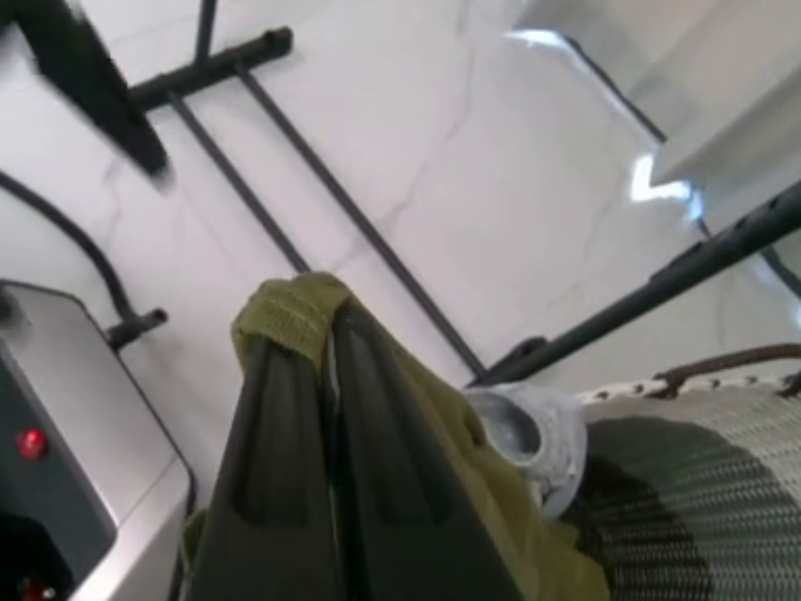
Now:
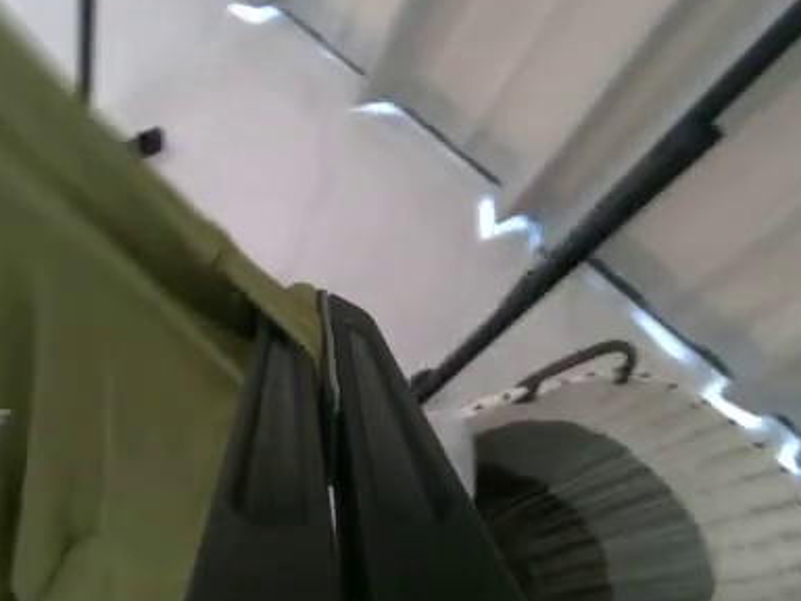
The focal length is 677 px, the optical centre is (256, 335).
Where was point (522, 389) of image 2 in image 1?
[660, 382]
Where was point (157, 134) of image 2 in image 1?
[287, 35]
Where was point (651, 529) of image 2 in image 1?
[777, 565]
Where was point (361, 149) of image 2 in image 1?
[510, 81]
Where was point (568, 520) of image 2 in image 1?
[673, 534]
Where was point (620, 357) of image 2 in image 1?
[796, 365]
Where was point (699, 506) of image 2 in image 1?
out of view
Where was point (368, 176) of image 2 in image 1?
[511, 113]
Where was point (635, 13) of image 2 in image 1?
out of view
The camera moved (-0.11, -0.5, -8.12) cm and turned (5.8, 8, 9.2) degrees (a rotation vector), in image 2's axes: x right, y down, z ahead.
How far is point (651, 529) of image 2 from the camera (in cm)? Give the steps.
Same point in image 1: (777, 565)
Lens distortion: too large to triangulate
Depth by eye ~ 91.6 cm
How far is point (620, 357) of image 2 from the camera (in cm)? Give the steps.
Same point in image 1: (796, 365)
Lens distortion: too large to triangulate
Depth by eye ~ 73.7 cm
